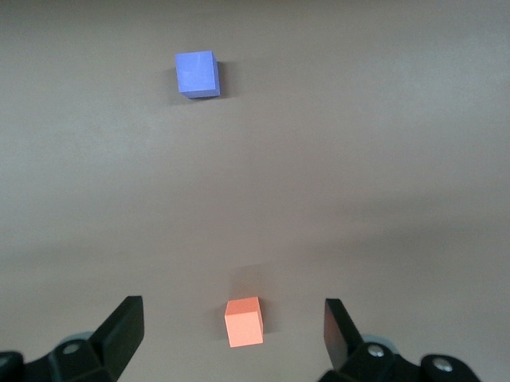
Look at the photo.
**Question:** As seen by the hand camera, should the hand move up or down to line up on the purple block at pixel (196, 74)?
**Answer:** Up.

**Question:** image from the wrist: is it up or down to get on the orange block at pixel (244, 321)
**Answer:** Down.

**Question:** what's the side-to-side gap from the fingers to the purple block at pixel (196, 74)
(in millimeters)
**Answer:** Left: 83mm.

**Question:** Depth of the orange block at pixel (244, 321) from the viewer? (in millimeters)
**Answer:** 555mm.

